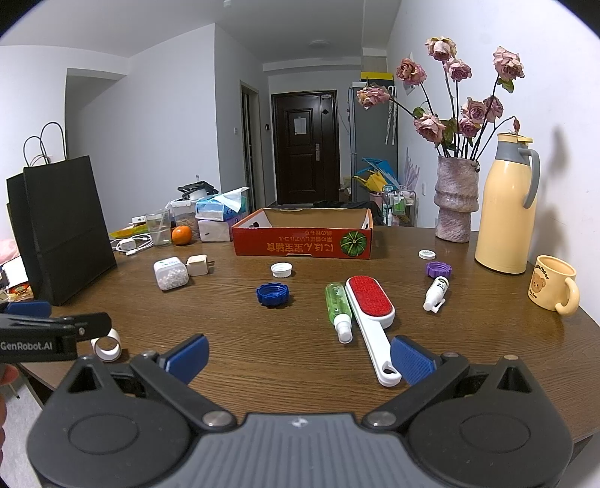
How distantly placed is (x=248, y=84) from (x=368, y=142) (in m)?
2.03

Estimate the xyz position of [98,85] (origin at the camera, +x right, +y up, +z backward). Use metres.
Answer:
(-2.884, 2.625, -2.488)

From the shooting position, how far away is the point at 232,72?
2821 mm

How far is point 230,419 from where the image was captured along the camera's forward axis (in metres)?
0.06

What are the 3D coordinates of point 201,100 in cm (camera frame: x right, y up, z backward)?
(-110.6, 188.4, -253.3)

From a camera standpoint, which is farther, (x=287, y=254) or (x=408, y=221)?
(x=408, y=221)

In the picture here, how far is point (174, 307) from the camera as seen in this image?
1.494 feet

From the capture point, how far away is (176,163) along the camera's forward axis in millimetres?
2850

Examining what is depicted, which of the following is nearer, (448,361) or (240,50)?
(448,361)

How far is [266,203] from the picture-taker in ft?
14.91

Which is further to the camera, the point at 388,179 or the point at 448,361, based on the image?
the point at 388,179

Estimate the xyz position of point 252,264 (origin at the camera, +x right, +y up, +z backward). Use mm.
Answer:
(-109, 14, -618)

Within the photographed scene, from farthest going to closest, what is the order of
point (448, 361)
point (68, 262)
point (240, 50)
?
point (240, 50), point (68, 262), point (448, 361)

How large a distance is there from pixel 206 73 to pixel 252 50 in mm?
1521

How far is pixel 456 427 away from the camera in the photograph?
0.156 ft

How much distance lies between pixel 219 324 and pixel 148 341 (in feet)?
0.38

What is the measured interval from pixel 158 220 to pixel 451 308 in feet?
2.65

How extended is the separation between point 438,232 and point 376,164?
219.9 cm

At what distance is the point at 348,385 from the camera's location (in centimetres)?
28.6

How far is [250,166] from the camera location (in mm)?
3953

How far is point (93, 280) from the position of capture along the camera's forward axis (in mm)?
580

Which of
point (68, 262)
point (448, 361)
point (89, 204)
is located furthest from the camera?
point (89, 204)

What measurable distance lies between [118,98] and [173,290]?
3771 mm
